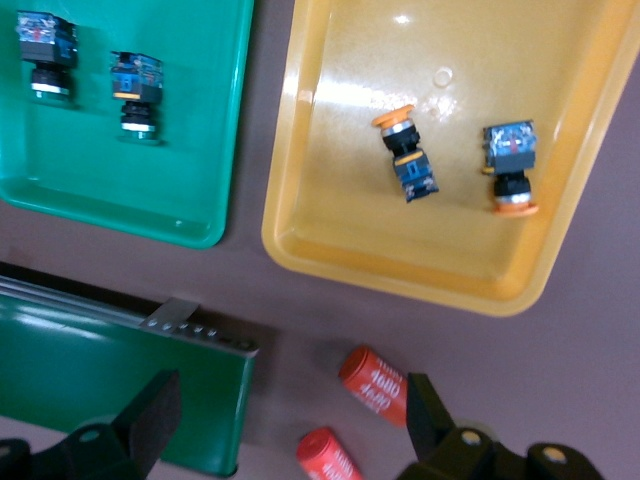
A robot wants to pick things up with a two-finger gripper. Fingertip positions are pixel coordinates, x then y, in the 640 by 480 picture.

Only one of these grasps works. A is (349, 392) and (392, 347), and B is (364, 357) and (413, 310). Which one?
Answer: A

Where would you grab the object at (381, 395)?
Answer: [[338, 360], [409, 400]]

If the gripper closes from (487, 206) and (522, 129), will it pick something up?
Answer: No

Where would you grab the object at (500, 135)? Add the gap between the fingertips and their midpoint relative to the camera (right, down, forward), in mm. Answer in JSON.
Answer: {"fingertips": [[470, 174], [539, 165]], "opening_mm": 59, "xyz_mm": [163, -64, 344]}

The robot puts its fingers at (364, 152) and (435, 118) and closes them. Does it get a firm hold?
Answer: Yes

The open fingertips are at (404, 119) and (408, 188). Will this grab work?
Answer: No

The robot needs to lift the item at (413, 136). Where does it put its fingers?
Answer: [[378, 162], [433, 143]]

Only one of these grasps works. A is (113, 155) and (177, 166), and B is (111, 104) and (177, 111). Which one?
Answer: B

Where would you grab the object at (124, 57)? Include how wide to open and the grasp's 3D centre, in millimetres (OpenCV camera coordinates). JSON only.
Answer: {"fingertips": [[131, 48], [159, 146]], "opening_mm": 90, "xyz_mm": [-168, -136, 366]}

